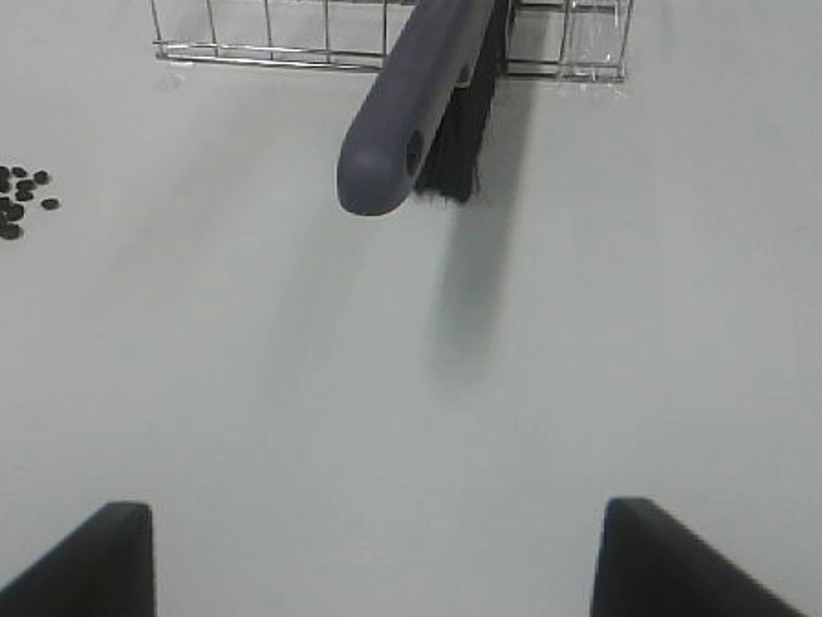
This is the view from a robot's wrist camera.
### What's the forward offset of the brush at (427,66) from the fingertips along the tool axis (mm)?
274 millimetres

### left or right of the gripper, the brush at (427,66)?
Right

